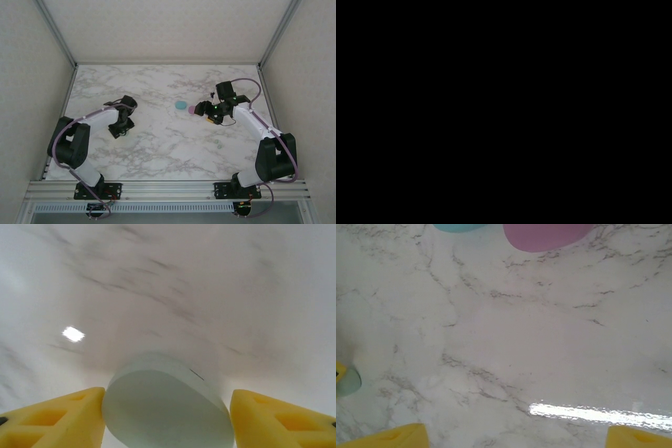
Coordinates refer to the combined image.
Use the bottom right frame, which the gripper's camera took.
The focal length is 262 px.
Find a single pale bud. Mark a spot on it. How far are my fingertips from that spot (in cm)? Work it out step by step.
Where the fingertips would meet: at (516, 436), depth: about 9.3 cm
Single pale bud: at (347, 382), depth: about 37.2 cm
Ahead = object depth - fingertip depth = 37.2 - 9.3 = 27.9 cm
Right of the fingertips: about -24.1 cm
Down from the fingertips: about 3.0 cm
Total distance = sqrt(ahead^2 + right^2 + down^2) = sqrt(27.9^2 + (-24.1)^2 + 3.0^2) = 37.0 cm
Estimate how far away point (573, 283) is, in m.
0.18
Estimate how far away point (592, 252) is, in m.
0.17
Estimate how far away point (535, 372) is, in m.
0.22
